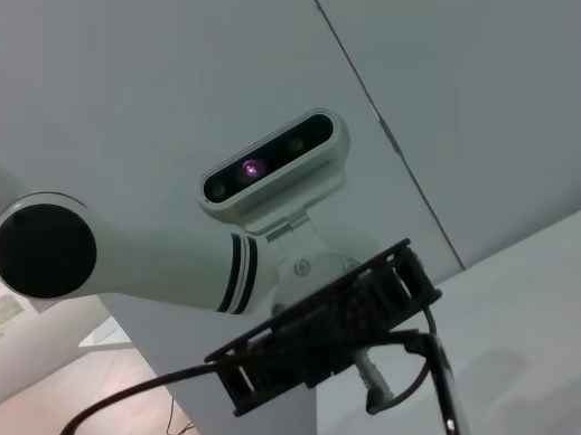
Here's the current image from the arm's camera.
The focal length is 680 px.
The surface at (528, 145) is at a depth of 75 cm.
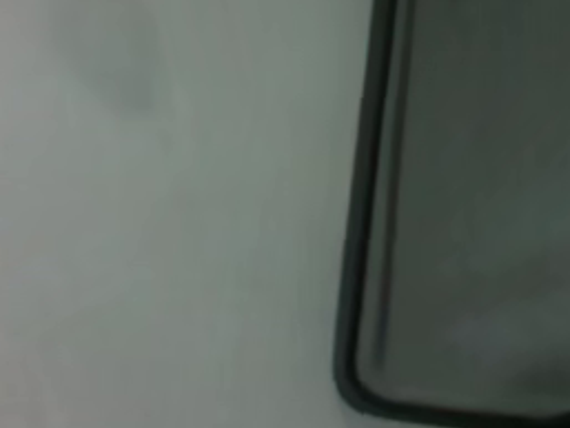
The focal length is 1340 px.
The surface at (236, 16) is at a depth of 25 cm.
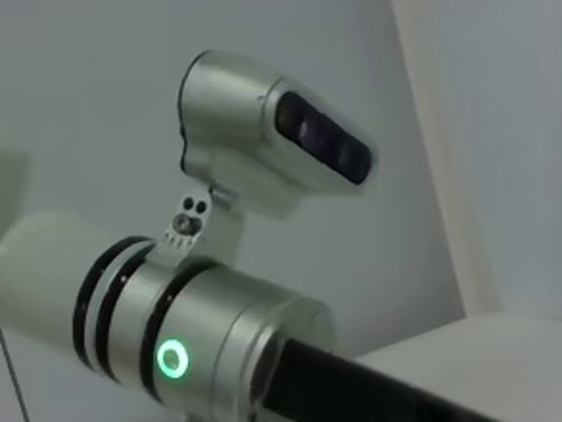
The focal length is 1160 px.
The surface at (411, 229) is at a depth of 95 cm.
